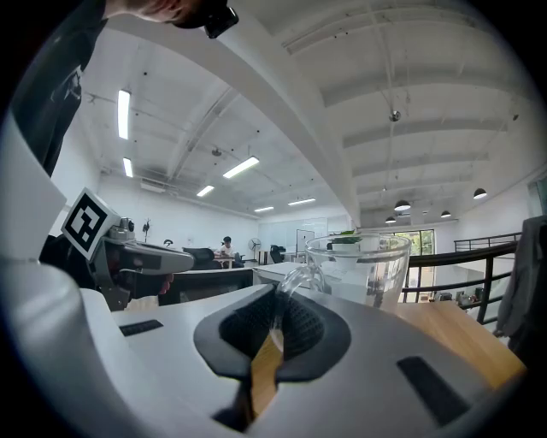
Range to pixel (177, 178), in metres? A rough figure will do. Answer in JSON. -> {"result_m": 4.53}
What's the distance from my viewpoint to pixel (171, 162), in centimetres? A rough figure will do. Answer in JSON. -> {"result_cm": 352}
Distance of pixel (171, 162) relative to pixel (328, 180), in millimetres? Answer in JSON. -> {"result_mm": 4914}
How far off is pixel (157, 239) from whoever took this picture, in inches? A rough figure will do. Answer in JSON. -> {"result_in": 169}
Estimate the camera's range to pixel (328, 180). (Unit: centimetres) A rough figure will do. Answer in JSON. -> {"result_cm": 216}
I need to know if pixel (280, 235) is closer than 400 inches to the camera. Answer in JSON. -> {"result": true}
